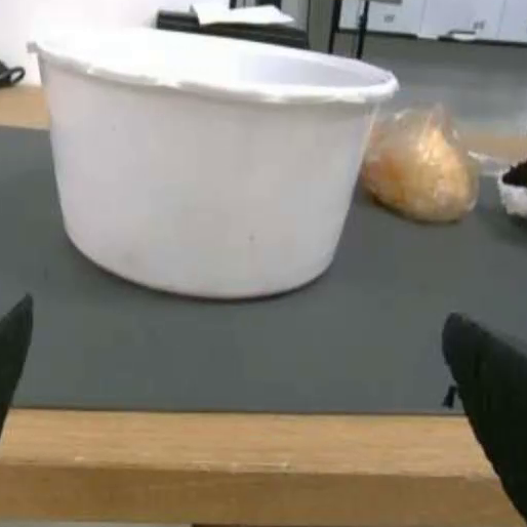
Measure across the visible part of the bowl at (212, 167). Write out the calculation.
True size ≈ 18.3 cm
Endpoints: (52, 146), (354, 186)
Apparent size = √((354 - 52)² + (186 - 146)²) = 305 px
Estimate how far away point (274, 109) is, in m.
0.239
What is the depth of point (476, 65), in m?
2.828
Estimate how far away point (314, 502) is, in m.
0.227
